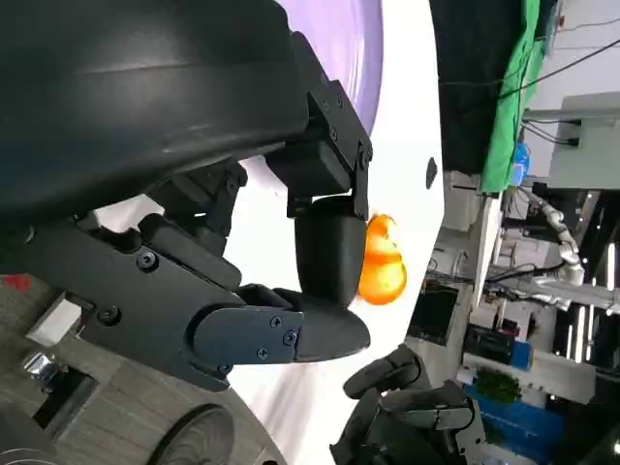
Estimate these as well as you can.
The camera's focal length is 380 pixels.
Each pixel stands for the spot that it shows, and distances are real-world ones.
[request] Can you estimate how far the spot at pixel (343,373) is from the spot at pixel (381,386)?
[reply] ~21.5cm
[request] the spot at pixel (413,448) vs the spot at pixel (343,373), which is further away
[reply] the spot at pixel (343,373)
[request] Estimate the camera's range to the spot at pixel (381,386).
[reply] ~25.6cm
[request] Let me know the depth of the spot at pixel (360,379).
[reply] ~25.7cm
[request] Figure out whether the spot at pixel (450,389) or the spot at pixel (116,211) is nearer the camera.
[reply] the spot at pixel (116,211)
